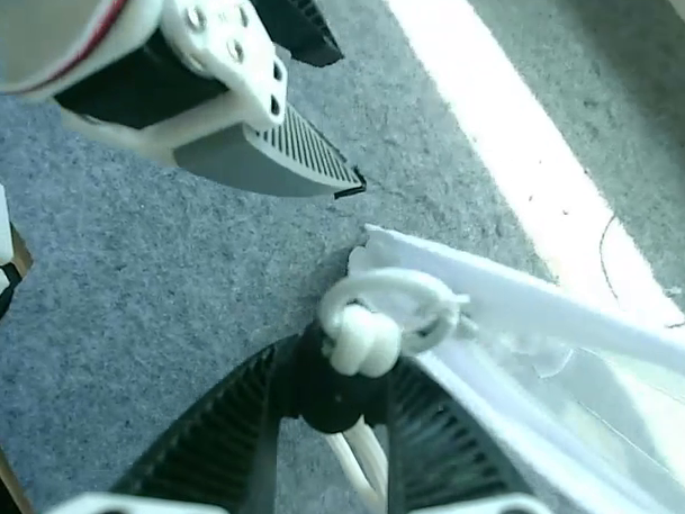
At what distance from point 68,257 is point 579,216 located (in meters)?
0.311

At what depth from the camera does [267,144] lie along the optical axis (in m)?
0.126

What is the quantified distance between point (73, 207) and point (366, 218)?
0.518 ft

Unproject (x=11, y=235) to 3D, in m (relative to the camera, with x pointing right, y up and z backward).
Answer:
(-0.166, 0.011, -0.262)

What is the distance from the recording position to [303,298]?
0.286 metres

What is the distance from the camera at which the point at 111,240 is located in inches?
10.69

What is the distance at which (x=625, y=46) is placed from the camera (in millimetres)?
384

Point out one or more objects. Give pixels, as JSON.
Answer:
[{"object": "pouch", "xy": [529, 325]}]

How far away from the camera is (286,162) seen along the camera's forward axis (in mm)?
132

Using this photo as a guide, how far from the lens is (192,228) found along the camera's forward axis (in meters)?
0.282

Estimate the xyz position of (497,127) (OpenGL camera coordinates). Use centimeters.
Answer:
(10.5, 8.8, -34.1)

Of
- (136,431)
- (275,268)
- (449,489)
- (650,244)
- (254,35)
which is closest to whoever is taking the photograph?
(449,489)

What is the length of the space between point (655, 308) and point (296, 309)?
24.3 centimetres

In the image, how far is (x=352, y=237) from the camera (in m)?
0.300

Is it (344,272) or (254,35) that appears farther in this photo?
(344,272)

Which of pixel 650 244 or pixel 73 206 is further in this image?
pixel 650 244

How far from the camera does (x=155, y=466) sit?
0.083 m

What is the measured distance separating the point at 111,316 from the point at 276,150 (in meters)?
0.177
